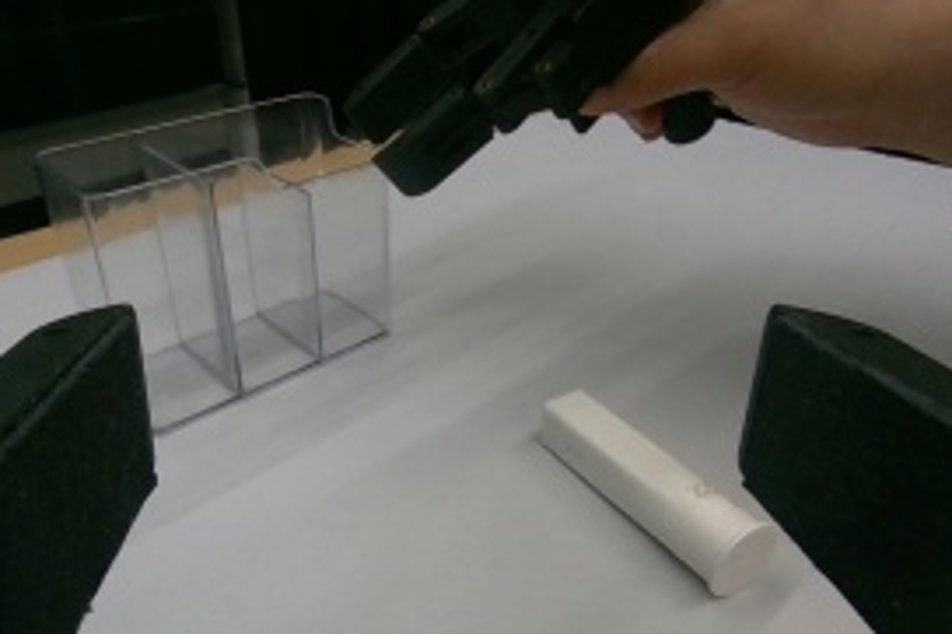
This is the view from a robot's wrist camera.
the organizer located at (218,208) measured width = 13.3 centimetres.
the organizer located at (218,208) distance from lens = 28.0 centimetres.
